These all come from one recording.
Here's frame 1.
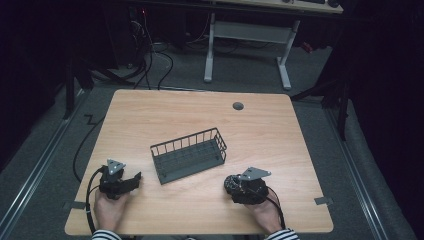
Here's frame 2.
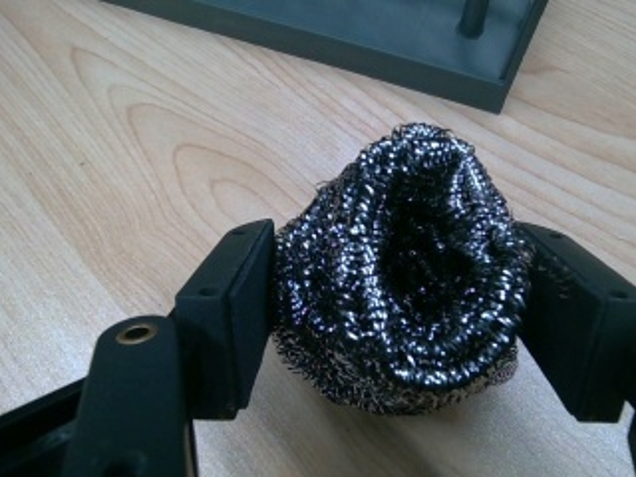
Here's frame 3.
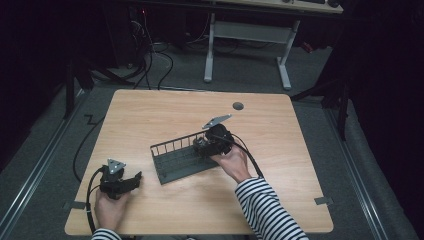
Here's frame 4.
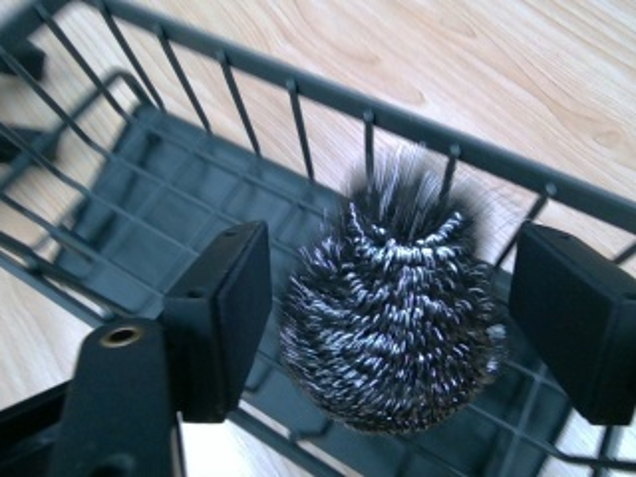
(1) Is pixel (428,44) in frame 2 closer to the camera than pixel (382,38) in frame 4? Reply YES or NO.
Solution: YES.
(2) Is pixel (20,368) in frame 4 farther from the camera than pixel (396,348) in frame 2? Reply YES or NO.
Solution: YES.
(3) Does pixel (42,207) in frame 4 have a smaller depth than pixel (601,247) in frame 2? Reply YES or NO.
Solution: NO.
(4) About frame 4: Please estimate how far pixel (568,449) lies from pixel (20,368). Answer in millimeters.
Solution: Approx. 244 mm.
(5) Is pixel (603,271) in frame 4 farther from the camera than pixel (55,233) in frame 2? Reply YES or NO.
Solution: NO.
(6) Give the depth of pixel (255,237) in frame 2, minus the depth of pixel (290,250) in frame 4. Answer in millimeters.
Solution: -92 mm.
